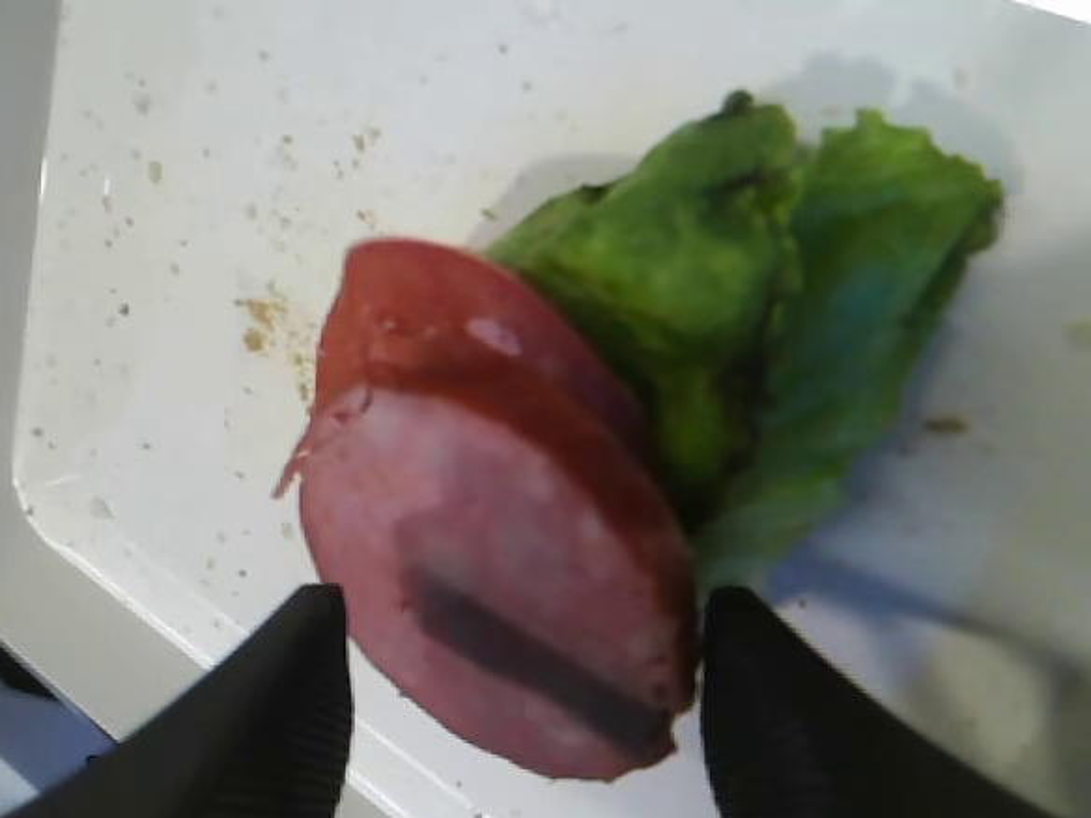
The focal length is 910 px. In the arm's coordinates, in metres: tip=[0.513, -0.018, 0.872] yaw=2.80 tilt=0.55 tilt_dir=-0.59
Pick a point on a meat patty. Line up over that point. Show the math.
Meat patty: pixel (499, 544)
Going straight down, the gripper lands at: (526, 657)
Offset right in the image ≈ -0.002 m
Offset up in the image ≈ 0.017 m
Image right, in the arm's axes = (cos(yaw), sin(yaw)) = (cos(2.80), sin(2.80)) = (-0.942, 0.335)
Image up, in the arm's axes = (-sin(yaw), cos(yaw)) = (-0.335, -0.942)
Move = offset right * image right + offset up * image up = -0.002 * (-0.942, 0.335) + 0.017 * (-0.335, -0.942) = (-0.004, -0.017) m
New position = tip + move = (0.513, -0.018) + (-0.004, -0.017) = (0.509, -0.035) m
Length of the move = sqrt((-0.004)^2 + (-0.017)^2) = 0.017 m
Lined up to begin with (within 0.02 m)? 0.017 < 0.02, so yes
